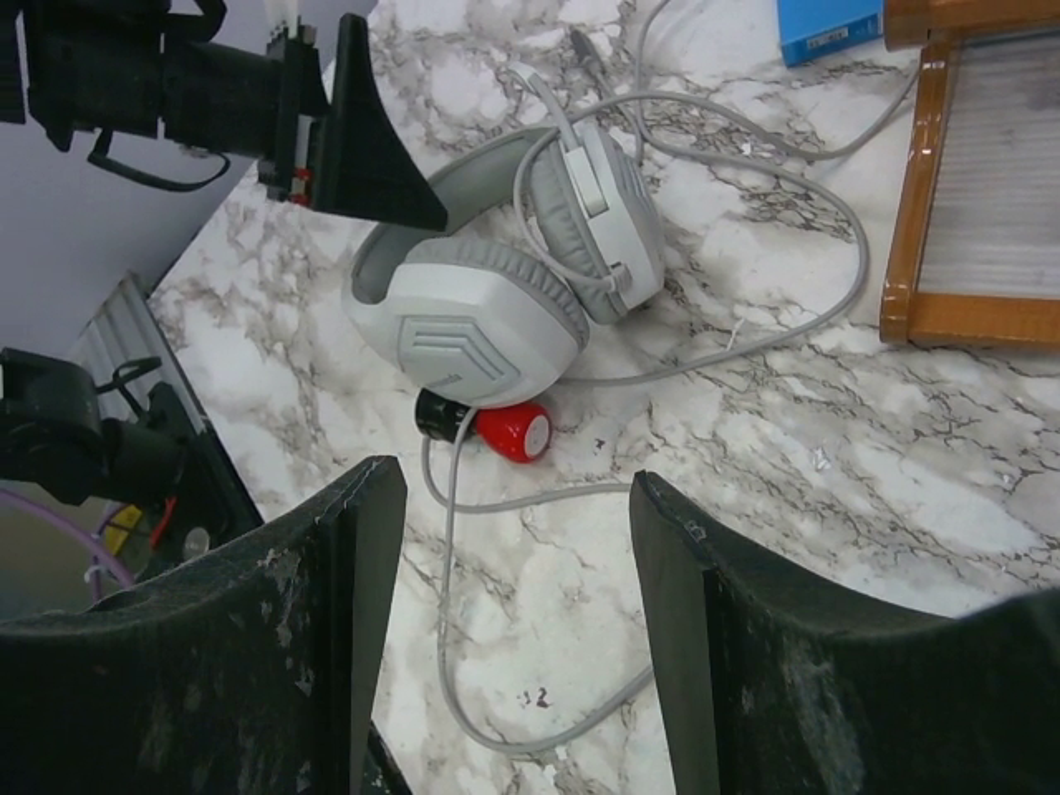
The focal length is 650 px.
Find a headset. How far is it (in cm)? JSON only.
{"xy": [484, 322], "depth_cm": 29.5}
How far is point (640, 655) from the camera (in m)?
0.32
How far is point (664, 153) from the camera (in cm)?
41.1
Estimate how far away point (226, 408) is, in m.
0.55
